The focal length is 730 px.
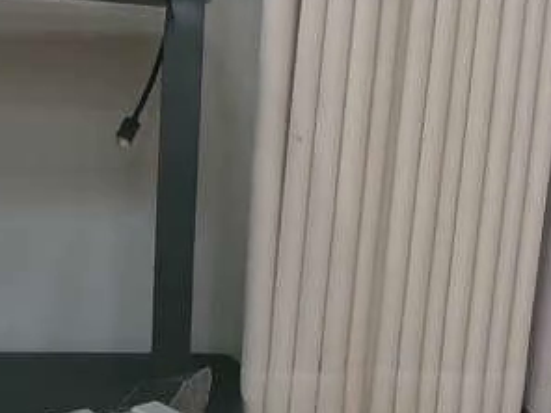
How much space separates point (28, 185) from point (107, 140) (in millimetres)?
123

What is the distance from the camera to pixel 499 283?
93.3 cm

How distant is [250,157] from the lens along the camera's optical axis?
1.026 m

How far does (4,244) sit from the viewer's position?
1.044 m

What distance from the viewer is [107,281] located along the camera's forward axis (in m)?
1.063

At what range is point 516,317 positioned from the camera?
94.7cm

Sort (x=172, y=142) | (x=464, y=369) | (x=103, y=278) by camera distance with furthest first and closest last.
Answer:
(x=103, y=278) → (x=464, y=369) → (x=172, y=142)

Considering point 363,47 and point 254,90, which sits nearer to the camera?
point 363,47

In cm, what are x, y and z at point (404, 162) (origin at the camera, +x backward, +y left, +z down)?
(-89.9, -16.2, -5.4)

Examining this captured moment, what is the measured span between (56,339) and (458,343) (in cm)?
56.9

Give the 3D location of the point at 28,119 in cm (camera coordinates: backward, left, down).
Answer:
(-100.8, 32.6, -11.5)

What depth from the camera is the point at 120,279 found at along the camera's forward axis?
106.4 centimetres

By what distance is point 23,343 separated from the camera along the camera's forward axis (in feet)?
3.519

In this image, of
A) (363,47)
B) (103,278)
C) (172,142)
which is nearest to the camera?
(172,142)

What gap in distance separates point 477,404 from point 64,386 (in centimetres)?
54.2

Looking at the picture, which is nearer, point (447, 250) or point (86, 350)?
point (447, 250)

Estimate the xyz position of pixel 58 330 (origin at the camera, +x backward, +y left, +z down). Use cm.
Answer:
(-107.4, 30.8, 17.8)

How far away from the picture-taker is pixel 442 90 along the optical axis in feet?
2.890

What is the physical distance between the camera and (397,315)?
938mm

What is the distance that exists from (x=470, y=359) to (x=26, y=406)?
560 millimetres

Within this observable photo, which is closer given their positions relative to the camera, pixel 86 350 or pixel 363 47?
pixel 363 47

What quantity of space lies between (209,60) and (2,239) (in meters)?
0.377

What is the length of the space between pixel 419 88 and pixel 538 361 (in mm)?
412
